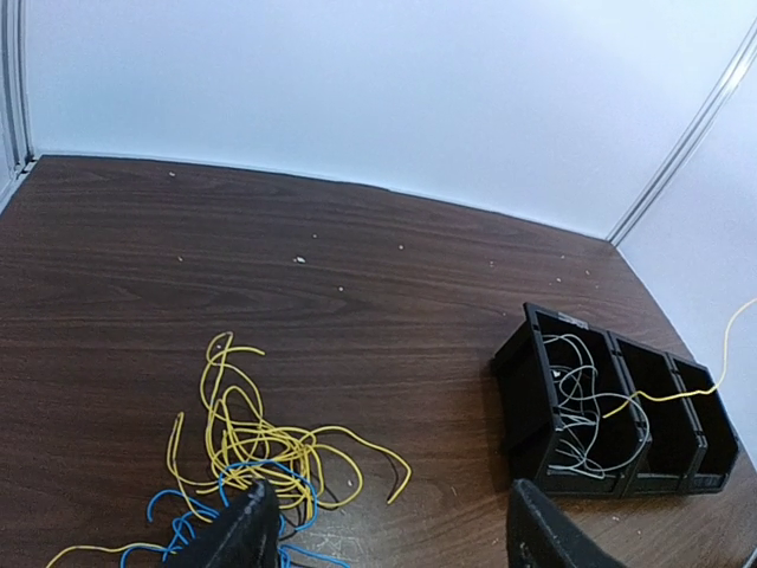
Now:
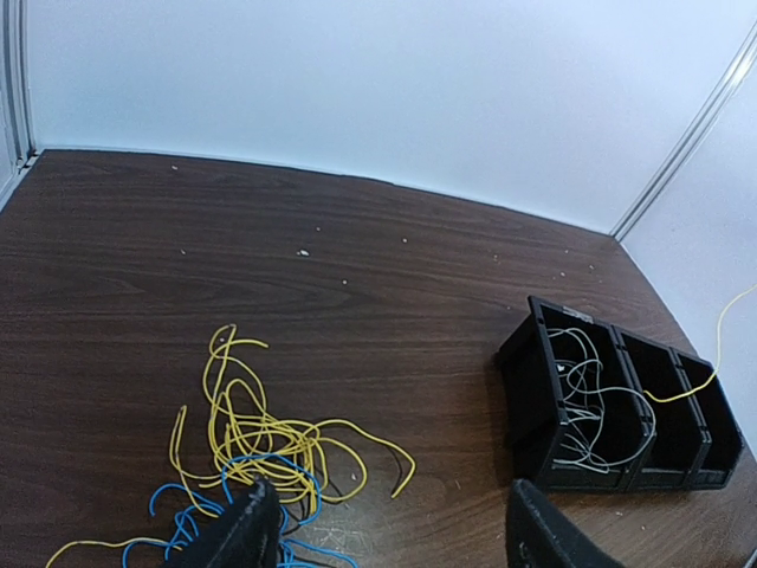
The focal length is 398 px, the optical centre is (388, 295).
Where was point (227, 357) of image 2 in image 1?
[224, 365]
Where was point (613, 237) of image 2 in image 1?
[609, 242]
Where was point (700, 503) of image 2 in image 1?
[697, 507]
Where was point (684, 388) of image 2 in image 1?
[679, 392]
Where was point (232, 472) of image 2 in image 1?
[229, 479]
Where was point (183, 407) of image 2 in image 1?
[180, 414]
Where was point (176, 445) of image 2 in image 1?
[174, 452]
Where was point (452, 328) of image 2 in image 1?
[448, 334]
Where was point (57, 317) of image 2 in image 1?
[55, 324]
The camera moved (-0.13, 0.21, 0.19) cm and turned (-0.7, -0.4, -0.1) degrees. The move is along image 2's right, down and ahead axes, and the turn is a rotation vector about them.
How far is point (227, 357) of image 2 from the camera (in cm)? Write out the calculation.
Same point in image 1: (224, 365)
Lens distortion: too large to triangulate
Estimated depth ≈ 30.0 cm
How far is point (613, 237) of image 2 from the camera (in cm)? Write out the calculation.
Same point in image 1: (609, 242)
Lens distortion: too large to triangulate
Estimated depth ≈ 83.3 cm
